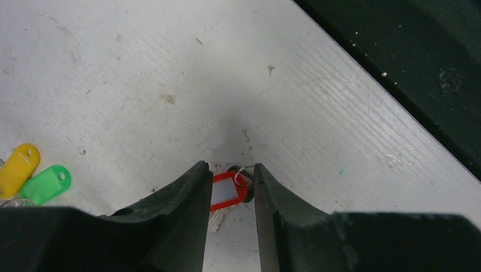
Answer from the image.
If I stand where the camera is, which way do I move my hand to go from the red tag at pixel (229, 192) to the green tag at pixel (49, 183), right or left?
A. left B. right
A
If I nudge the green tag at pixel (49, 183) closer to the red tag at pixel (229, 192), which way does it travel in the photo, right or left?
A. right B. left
A
